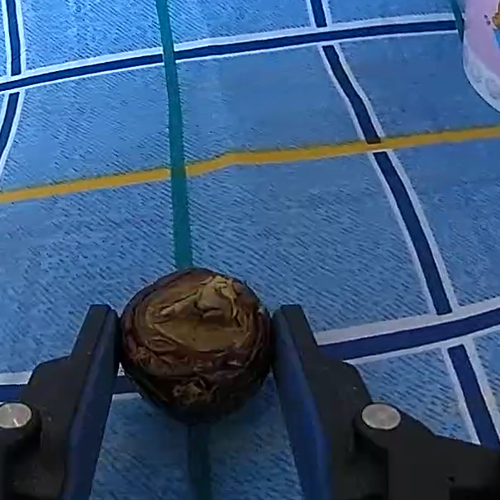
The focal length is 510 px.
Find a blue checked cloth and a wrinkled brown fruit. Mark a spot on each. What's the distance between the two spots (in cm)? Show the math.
Blue checked cloth: at (458, 254), depth ≈ 14.9 cm
Wrinkled brown fruit: at (196, 340), depth ≈ 10.8 cm
Difference in the image plane ≈ 8.7 cm
Depth difference = 14.9 - 10.8 = 4.1 cm
Distance = √(difference in the image plane² + depth difference²) = √(8.7² + 4.1²) = 9.6 cm
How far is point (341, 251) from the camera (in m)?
0.15
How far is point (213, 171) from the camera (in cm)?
18.6
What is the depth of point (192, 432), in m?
0.12
